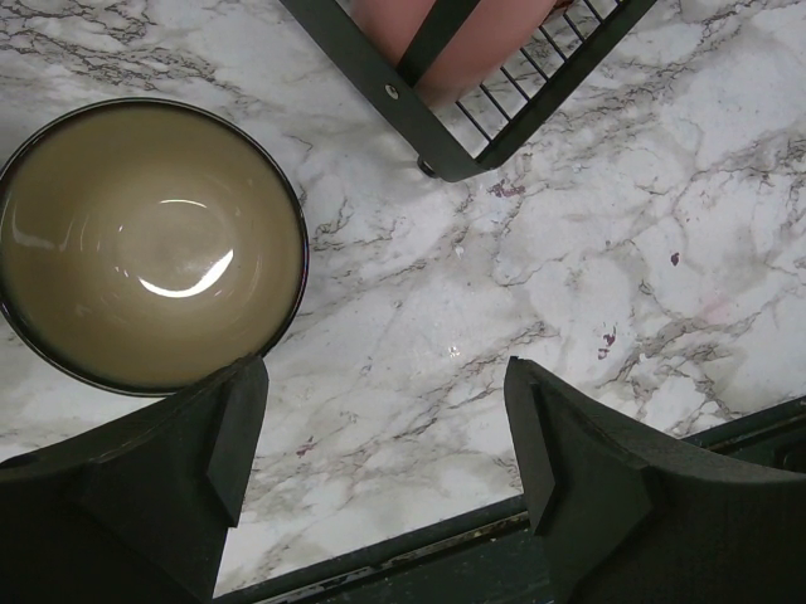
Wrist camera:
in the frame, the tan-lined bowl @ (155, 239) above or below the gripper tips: Above.
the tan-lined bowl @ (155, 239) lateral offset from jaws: Left 123 mm.
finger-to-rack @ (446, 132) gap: 133 mm.
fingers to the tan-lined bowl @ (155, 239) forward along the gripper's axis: 108 mm.
